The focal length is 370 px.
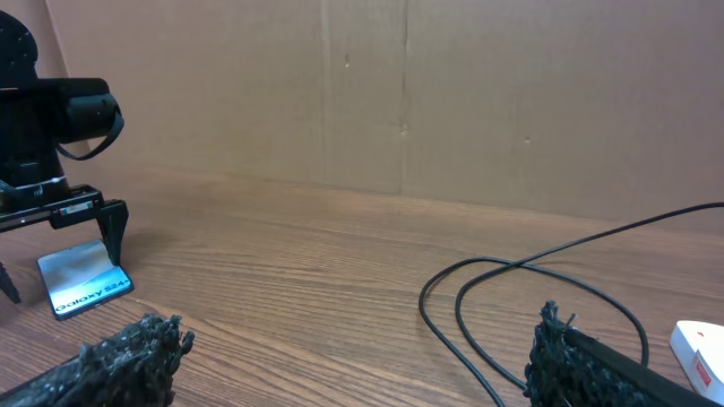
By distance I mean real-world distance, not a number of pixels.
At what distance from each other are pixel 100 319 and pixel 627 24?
0.709 meters

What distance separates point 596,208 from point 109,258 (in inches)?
27.37

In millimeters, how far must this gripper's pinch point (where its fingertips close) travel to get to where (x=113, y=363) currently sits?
53

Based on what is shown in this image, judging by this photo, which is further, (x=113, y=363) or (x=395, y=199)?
(x=395, y=199)

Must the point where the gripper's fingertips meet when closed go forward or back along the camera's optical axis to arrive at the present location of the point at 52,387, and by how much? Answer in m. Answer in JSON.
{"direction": "back", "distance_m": 0.037}

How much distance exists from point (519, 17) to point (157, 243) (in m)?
0.600

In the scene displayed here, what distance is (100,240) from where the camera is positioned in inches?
20.35

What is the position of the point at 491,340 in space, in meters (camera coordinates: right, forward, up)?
(0.124, 0.342, -0.130)

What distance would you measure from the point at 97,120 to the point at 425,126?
1.474 ft

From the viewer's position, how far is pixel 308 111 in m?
0.670

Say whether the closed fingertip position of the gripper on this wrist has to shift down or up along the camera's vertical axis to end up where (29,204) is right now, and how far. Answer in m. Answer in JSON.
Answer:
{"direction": "up", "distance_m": 0.033}

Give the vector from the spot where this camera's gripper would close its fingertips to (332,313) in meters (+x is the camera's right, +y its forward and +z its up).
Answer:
(-0.028, 0.287, -0.082)

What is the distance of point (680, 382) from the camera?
0.971 feet

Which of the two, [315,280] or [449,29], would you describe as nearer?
[315,280]

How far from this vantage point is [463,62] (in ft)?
1.797

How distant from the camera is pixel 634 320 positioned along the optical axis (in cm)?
35.9

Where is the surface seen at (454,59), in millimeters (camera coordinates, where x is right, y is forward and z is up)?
(143, 551, 215)

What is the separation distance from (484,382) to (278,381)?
17.1 cm

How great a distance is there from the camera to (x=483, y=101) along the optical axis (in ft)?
1.829

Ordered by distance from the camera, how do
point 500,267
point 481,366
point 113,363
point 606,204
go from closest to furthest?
point 113,363 → point 481,366 → point 500,267 → point 606,204

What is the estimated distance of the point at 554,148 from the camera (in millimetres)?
547

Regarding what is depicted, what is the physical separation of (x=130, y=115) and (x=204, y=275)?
582 mm

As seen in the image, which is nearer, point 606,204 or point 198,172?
point 606,204

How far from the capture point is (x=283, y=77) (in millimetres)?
662

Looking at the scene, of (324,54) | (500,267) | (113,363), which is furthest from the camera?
(324,54)

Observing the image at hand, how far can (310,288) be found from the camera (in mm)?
421

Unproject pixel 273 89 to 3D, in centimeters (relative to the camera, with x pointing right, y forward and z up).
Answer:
(-15.9, 67.9, 20.7)
